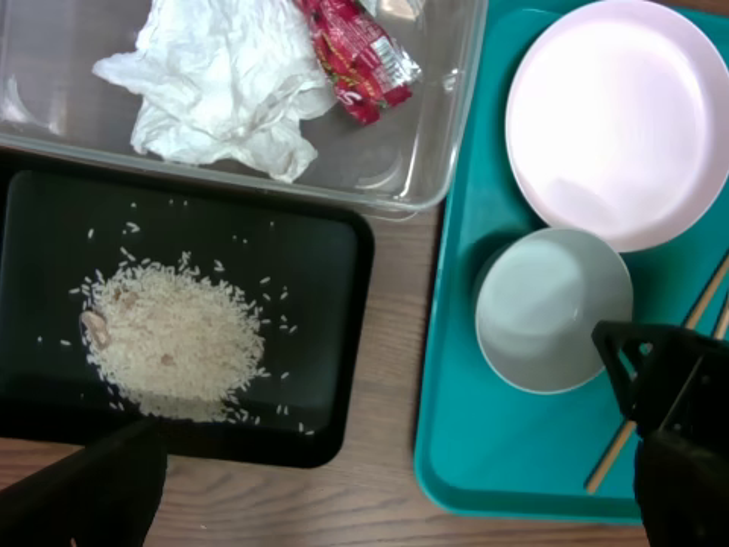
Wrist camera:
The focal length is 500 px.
Operator: Depth comparison between the spot at pixel (204, 169) and the spot at pixel (685, 415): which is farther?
Robot: spot at pixel (204, 169)
Operator: what depth is the spot at pixel (281, 379) at
(in mm) A rough figure will do.
Robot: 387
Operator: How far is the spot at pixel (113, 44) from where the picture was taken? (in mm) A rough figure will do.
Robot: 357
Operator: How far does the camera sit from the spot at pixel (400, 207)? (in mm) A rough figure will do.
Robot: 324
Operator: depth from camera for the spot at pixel (143, 163)
(in mm) A rough figure will do.
Robot: 315
Operator: The spot at pixel (257, 404) — depth? (in mm) A rough figure will do.
Robot: 388
